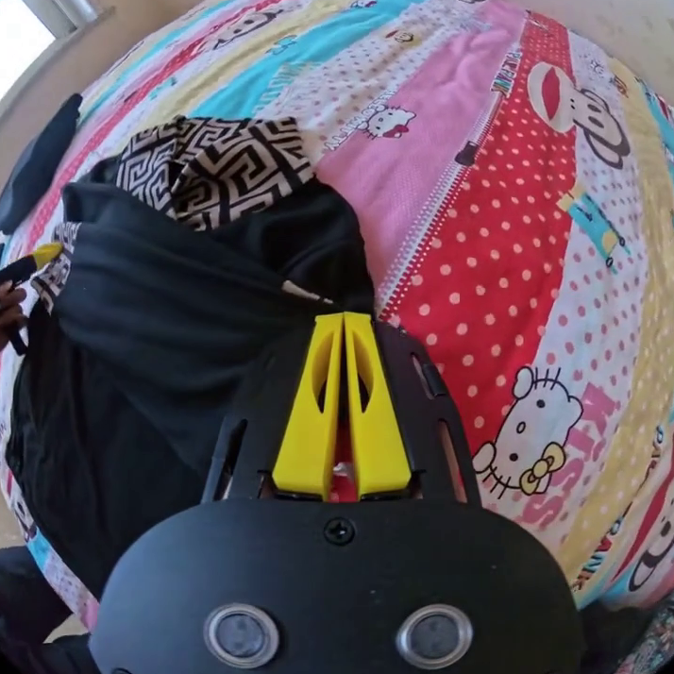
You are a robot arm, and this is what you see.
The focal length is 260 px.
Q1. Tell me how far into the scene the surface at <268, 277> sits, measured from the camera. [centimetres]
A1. Approximately 16.2cm

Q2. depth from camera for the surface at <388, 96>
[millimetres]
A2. Approximately 198mm

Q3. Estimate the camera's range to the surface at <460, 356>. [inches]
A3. Approximately 5.8in

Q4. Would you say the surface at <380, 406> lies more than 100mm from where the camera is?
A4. Nope

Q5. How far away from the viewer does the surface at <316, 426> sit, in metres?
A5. Approximately 0.073m

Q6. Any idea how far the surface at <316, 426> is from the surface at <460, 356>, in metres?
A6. Approximately 0.110m

